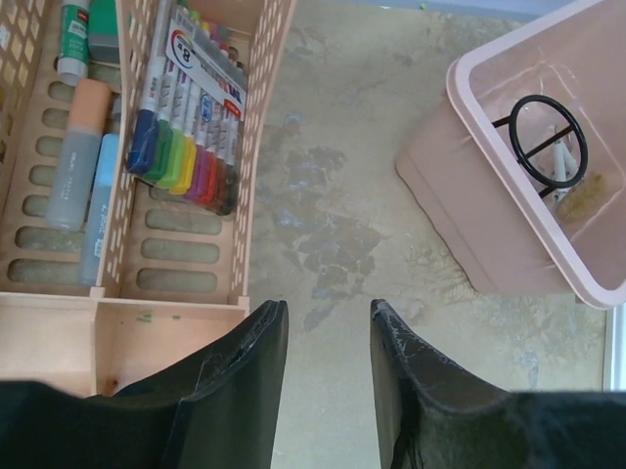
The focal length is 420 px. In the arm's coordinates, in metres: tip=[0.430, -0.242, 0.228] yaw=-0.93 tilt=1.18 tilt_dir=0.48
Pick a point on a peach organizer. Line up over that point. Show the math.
Peach organizer: at (59, 332)
Going straight down, the gripper lands at: (243, 346)
Offset right in the image ~ -0.121 m
Offset up in the image ~ 0.003 m
Image right, in the arm's axes = (cos(yaw), sin(yaw)) = (cos(-0.93), sin(-0.93)) = (0.598, -0.802)
Image up, in the arm's axes = (-sin(yaw), cos(yaw)) = (0.802, 0.598)
Move = offset right * image right + offset up * image up = -0.121 * (0.598, -0.802) + 0.003 * (0.802, 0.598) = (-0.070, 0.099) m
Goal = tip + move = (0.430, -0.242) + (-0.070, 0.099) = (0.360, -0.143) m
Distance to move = sqrt((-0.070)**2 + 0.099**2) = 0.121 m
Lined up to begin with (within 0.02 m)? 0.121 >= 0.02, so no
